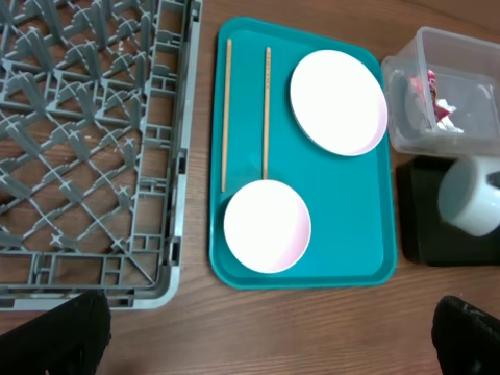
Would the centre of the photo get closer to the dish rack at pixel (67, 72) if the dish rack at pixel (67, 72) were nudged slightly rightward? yes
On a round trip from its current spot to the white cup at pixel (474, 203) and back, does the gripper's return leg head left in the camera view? yes
